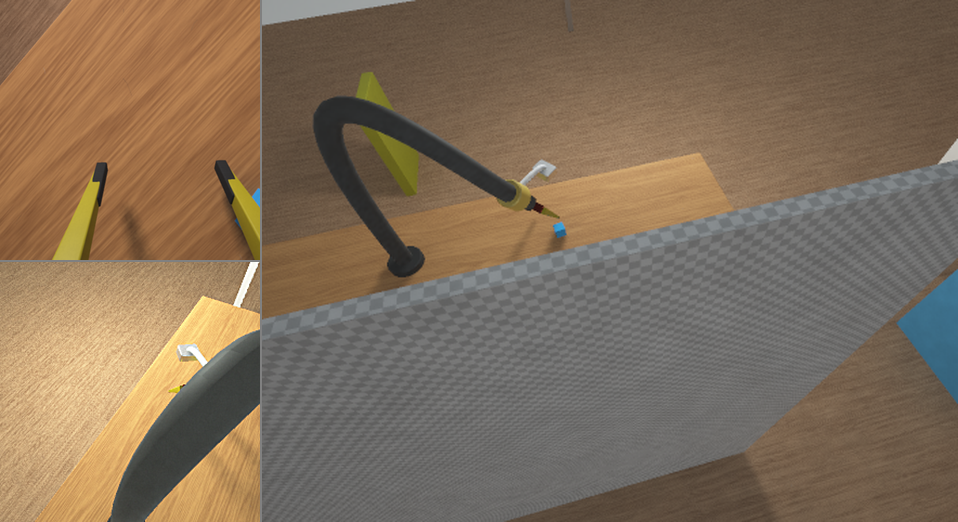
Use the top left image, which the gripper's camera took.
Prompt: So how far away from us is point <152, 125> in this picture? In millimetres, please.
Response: about 138 millimetres

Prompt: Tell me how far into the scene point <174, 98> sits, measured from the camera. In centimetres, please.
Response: about 13.6 centimetres

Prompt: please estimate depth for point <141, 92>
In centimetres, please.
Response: about 14.0 centimetres

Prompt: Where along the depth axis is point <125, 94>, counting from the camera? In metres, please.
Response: about 0.142 metres

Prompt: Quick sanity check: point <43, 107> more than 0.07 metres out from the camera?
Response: yes

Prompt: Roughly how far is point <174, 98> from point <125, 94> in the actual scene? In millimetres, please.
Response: about 34 millimetres

